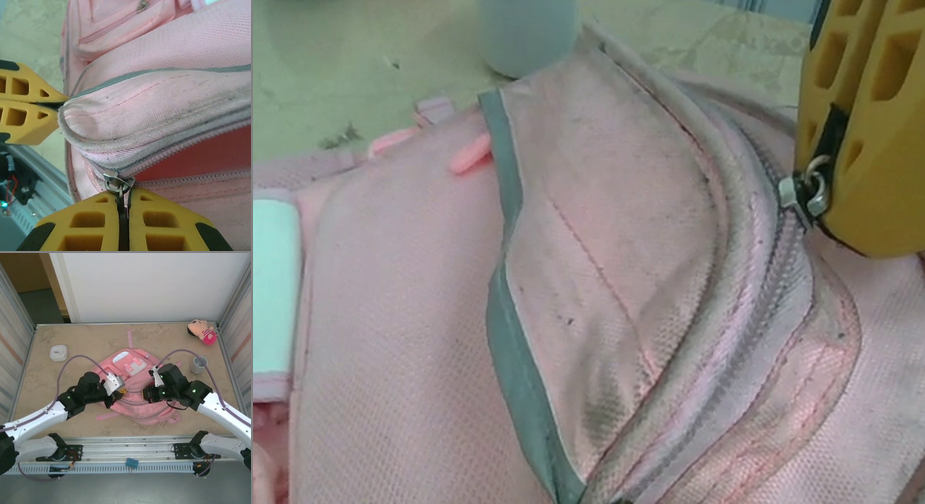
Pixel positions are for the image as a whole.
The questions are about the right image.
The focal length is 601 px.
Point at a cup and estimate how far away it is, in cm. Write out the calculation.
Location: (526, 10)
Opposite edges: (479, 17), (578, 17)
Size in the image = 578 - 479 = 99 px
Real size ≈ 7.4 cm
Distance from the camera = focal length × real size / size in the image = 601 × 7.4 / 99 = 44.9 cm
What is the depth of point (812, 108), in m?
0.12
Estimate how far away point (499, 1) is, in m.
0.42
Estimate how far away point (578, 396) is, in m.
0.11
